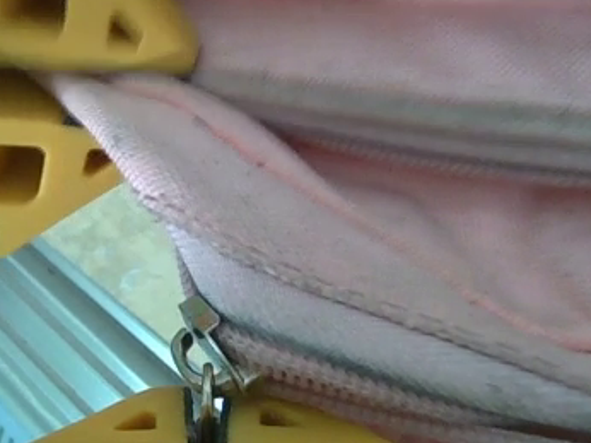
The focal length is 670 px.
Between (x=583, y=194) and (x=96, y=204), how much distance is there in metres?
0.283

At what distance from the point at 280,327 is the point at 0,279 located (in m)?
0.359

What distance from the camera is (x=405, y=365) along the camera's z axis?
0.297 feet

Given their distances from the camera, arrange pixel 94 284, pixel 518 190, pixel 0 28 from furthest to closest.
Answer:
1. pixel 94 284
2. pixel 518 190
3. pixel 0 28

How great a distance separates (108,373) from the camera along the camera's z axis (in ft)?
1.178

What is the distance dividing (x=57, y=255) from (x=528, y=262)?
31.7 cm

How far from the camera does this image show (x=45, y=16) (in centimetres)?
9.7

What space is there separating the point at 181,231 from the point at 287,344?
0.83 inches

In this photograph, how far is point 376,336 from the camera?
0.090 meters

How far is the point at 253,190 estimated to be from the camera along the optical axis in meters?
0.093

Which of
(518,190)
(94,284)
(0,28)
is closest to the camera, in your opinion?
(0,28)

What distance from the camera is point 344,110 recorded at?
0.107m

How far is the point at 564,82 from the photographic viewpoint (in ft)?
0.334

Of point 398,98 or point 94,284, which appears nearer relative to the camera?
point 398,98

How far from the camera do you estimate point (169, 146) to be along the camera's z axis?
92mm

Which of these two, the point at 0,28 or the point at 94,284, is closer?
the point at 0,28

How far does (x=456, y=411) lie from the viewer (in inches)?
3.72

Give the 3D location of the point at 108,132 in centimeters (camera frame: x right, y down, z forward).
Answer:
(-2.6, -1.2, 9.2)

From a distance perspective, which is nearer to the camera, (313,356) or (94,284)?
(313,356)

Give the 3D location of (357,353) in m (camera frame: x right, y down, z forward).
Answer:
(0.008, 0.017, 0.090)

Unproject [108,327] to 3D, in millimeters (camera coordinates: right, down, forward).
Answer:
(-100, 57, 355)
